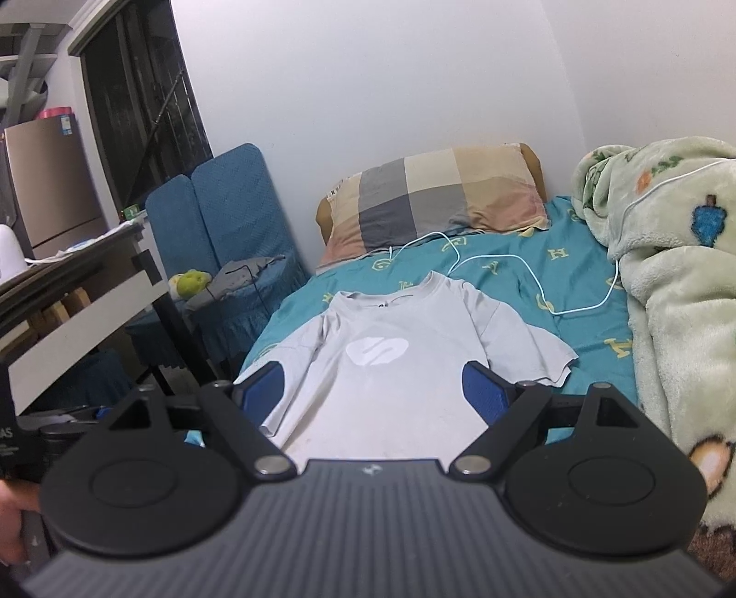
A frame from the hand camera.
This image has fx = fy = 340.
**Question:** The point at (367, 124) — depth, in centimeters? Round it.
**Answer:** Looking through the camera, the point at (367, 124) is about 124 centimeters away.

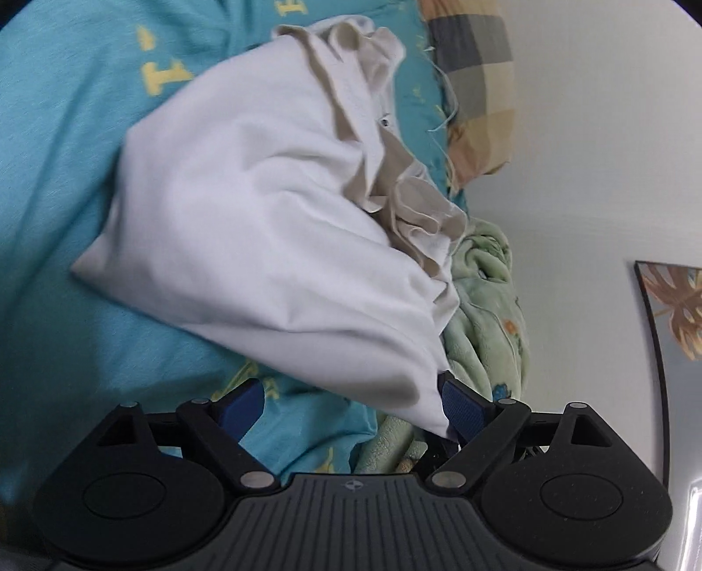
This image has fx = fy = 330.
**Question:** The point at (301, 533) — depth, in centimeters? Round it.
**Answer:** Looking through the camera, the point at (301, 533) is about 5 centimeters away.

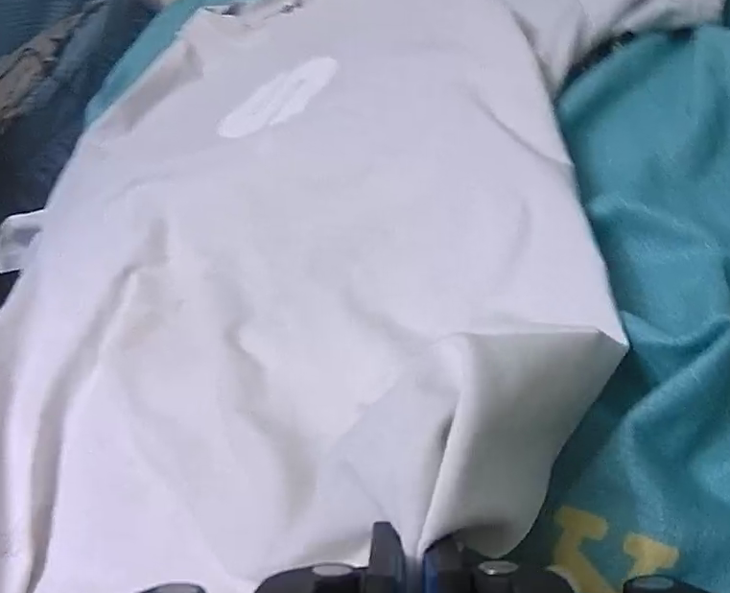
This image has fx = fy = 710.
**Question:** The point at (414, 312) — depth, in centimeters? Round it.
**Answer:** Looking through the camera, the point at (414, 312) is about 29 centimeters away.

